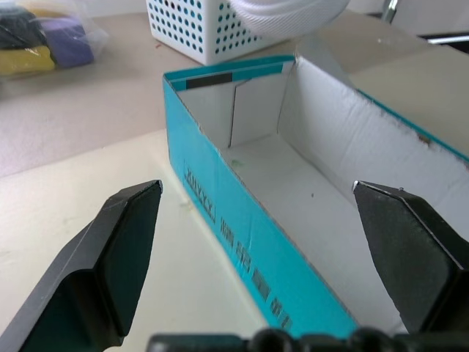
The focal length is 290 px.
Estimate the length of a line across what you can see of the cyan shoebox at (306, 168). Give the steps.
Physical size ≈ 17.0 cm
Edge pixels: (241, 277), (354, 89)
Size in the image = √((354 − 241)² + (277 − 89)²) = 219 px
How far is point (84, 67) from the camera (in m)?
0.400
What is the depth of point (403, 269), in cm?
7.5
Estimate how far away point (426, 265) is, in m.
0.067
